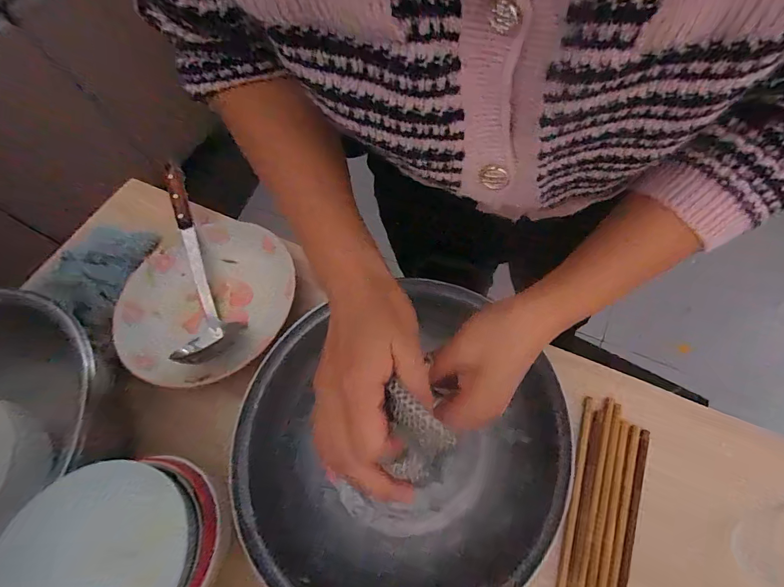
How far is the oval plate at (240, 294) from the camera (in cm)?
46.0
